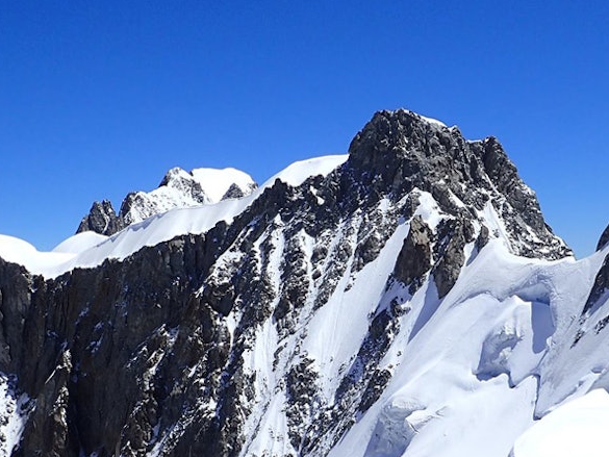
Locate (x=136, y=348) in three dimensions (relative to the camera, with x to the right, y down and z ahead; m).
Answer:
(-16.96, 12.41, 69.82)

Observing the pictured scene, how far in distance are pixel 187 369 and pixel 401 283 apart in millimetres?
22178

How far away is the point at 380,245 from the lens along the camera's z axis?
6160 cm

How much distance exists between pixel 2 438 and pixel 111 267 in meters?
21.1

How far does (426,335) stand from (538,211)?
97.9 feet

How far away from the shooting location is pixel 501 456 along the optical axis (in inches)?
1183

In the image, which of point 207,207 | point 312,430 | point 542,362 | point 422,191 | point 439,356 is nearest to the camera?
point 542,362

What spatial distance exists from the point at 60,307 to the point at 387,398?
4671 cm

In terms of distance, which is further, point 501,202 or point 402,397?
point 501,202

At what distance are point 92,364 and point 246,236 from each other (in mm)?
20575

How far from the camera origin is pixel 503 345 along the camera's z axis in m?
40.2

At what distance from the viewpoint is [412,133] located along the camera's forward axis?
68.5m

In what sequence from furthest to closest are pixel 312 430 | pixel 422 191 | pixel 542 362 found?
pixel 422 191, pixel 312 430, pixel 542 362

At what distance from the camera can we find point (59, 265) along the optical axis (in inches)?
3182

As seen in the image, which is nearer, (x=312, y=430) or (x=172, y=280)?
(x=312, y=430)

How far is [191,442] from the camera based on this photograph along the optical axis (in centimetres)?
5753

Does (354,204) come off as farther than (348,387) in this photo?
Yes

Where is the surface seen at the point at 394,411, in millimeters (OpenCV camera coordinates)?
(5457, 11122, 39462)

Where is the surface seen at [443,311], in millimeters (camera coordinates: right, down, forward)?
(10777, 6439, 50255)

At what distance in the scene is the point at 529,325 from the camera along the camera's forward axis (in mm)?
40227

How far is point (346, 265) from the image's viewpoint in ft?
205

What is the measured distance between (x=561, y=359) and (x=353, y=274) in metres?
29.5

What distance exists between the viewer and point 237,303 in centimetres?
6508
